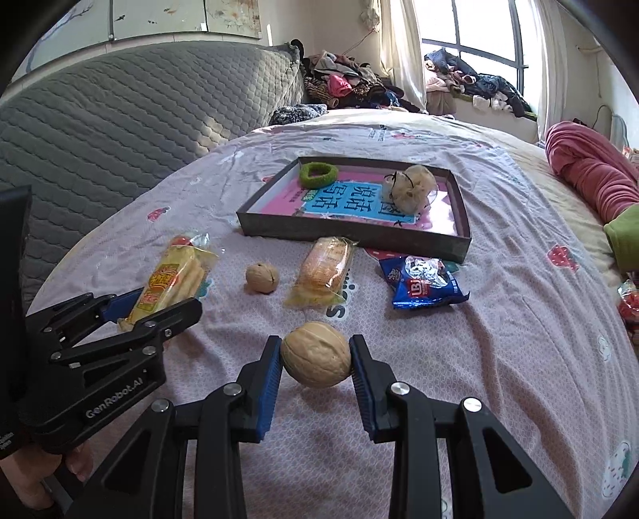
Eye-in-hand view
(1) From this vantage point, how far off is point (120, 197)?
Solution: It's 50 cm away.
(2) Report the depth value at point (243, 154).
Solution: It's 62 cm away.
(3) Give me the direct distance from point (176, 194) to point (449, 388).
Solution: Somewhere around 60 cm.
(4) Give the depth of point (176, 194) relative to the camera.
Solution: Roughly 47 cm.
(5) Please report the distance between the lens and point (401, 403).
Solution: Close to 7 cm.
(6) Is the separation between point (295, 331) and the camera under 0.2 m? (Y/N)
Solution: Y.
